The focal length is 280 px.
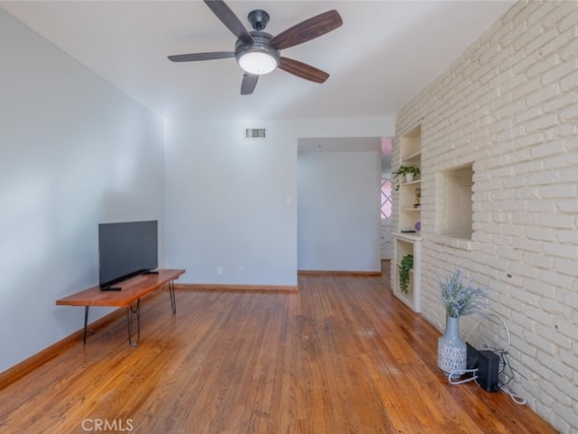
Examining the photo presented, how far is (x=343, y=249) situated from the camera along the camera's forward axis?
5.63 m

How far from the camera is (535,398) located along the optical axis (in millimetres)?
1732

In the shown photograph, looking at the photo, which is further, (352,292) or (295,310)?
(352,292)

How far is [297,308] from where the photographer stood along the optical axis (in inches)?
140

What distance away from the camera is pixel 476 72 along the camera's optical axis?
2.31 metres

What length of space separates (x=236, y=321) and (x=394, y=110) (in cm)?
348

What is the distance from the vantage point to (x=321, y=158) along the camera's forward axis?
562 centimetres

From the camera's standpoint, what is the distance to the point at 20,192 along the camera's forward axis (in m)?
2.03

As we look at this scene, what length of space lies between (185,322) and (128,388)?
1.15 m

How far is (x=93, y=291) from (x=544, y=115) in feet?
11.9

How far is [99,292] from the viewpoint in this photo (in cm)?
249

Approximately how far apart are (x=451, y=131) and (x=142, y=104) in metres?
3.68

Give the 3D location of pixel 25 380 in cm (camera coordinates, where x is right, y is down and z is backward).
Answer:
(-189, 117, -194)

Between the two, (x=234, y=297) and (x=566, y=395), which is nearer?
(x=566, y=395)

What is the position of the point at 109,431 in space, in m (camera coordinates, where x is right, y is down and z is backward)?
(-0.99, 1.18, -1.51)

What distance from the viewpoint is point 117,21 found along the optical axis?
2.01 metres

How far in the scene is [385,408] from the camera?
5.75 feet

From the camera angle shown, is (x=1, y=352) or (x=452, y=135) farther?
(x=452, y=135)

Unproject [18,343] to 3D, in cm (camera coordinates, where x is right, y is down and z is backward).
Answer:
(-201, 94, -201)

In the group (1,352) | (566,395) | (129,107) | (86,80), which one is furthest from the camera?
(129,107)

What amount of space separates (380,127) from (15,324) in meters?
4.62

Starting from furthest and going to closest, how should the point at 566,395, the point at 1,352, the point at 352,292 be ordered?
the point at 352,292 > the point at 1,352 > the point at 566,395

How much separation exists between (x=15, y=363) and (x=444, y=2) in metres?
3.92
